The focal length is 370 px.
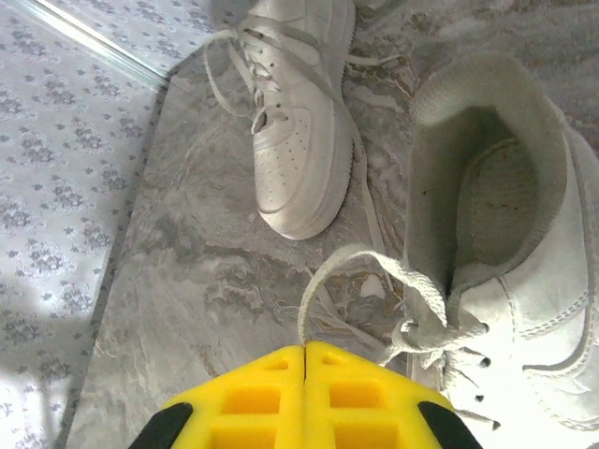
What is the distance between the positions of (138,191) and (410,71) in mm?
599

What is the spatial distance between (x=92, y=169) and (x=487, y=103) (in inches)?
27.81

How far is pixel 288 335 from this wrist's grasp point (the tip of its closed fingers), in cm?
23.4

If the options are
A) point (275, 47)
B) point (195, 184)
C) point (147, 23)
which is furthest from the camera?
point (147, 23)

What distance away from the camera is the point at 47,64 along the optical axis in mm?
637

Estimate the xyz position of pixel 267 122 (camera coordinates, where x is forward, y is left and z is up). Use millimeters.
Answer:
(310, 28, 87)

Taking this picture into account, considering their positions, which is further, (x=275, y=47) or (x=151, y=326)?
(x=151, y=326)

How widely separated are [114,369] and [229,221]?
299 mm

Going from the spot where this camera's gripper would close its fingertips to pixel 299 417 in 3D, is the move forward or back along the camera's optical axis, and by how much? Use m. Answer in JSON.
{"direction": "back", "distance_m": 0.033}

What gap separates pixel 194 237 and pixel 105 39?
0.485 metres

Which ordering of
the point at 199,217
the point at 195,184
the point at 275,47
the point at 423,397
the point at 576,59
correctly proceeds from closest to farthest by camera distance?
the point at 423,397, the point at 576,59, the point at 275,47, the point at 199,217, the point at 195,184

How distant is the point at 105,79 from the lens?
2.323 feet

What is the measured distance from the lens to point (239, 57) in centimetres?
31.1

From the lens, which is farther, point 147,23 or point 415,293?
point 147,23

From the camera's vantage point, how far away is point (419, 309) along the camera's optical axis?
0.137m

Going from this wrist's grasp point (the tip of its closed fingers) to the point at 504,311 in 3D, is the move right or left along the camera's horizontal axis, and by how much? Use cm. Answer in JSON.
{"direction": "right", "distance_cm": 6.8}

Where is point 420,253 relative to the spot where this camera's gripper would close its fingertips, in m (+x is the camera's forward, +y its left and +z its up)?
(0.065, -0.051, 0.023)

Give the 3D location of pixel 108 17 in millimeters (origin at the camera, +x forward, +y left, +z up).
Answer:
(644, 343, 370)

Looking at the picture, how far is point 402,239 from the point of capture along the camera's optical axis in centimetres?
27.0

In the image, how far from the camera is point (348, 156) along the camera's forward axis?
1.055 feet

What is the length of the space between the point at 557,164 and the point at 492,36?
0.603 ft

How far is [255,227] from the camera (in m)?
0.397

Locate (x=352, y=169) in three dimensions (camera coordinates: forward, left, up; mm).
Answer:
(324, -46, 49)

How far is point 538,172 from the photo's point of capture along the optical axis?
0.143 meters

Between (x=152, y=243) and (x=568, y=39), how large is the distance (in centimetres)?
54.3

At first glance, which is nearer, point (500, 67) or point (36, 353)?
point (500, 67)

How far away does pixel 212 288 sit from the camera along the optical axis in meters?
0.418
